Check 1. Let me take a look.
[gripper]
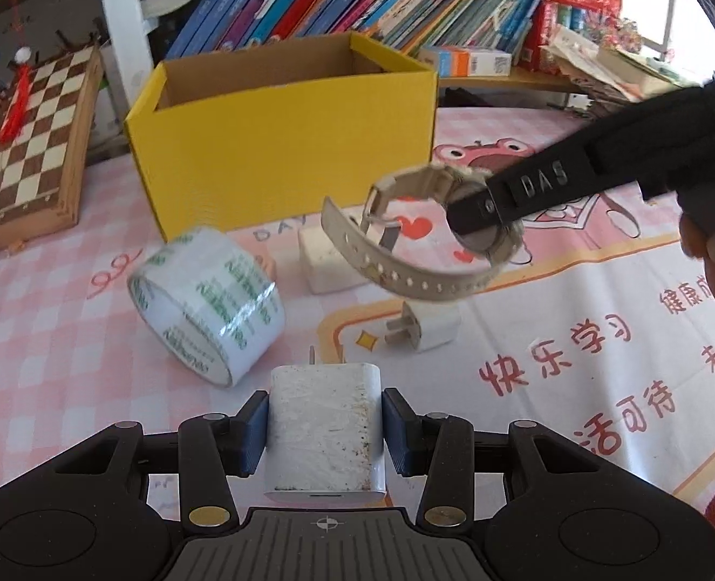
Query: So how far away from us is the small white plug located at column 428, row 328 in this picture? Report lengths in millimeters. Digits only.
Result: 226
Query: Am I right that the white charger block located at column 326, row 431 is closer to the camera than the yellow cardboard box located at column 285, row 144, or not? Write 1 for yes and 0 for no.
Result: 1
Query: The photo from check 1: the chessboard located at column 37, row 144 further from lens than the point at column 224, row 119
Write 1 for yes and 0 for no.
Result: 1
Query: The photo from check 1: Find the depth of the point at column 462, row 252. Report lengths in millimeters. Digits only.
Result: 309
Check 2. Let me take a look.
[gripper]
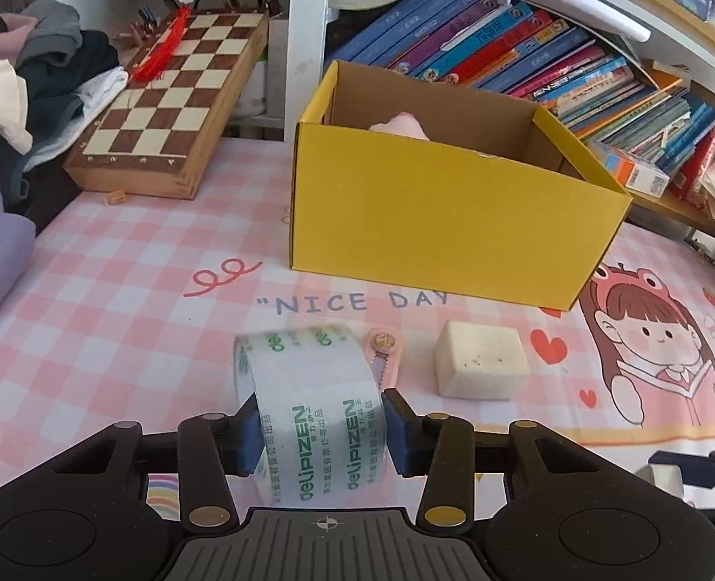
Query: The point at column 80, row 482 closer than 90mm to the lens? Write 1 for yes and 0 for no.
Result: 1
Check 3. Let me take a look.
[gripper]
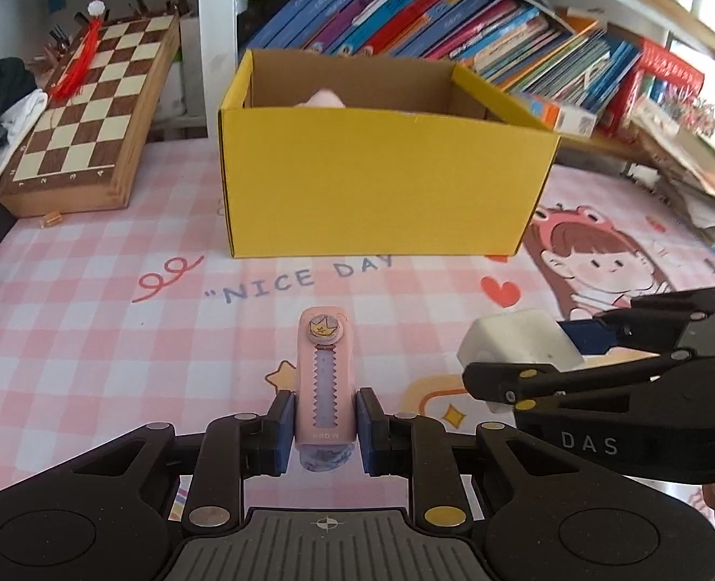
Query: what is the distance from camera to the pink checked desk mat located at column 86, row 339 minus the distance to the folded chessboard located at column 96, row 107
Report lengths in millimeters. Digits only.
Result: -91
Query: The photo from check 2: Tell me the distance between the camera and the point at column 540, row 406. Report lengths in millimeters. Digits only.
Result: 245
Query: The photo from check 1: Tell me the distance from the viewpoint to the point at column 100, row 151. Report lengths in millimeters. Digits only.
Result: 494
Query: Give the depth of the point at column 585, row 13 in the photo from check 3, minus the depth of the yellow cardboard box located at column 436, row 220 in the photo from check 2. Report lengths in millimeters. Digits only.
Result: 222
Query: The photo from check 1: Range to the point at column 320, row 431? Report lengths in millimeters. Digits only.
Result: 124
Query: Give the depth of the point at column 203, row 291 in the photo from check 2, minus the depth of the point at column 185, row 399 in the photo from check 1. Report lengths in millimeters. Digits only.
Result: 60
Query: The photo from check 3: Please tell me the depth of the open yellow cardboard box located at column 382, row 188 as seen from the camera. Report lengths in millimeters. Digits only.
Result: 269
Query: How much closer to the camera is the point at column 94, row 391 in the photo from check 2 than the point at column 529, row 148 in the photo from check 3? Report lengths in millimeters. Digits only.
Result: 58
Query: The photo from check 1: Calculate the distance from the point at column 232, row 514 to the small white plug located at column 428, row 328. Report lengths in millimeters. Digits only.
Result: 179
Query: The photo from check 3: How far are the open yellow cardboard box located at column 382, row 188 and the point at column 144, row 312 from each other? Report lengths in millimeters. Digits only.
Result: 184
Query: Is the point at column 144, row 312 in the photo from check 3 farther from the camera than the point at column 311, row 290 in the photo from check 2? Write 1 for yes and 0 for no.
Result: 0
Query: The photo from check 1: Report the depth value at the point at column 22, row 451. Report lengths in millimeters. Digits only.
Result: 178
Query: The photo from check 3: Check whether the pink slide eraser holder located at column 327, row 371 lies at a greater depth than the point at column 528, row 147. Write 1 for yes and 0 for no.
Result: 0
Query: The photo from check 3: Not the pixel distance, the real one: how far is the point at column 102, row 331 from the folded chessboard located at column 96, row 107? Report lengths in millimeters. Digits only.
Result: 248
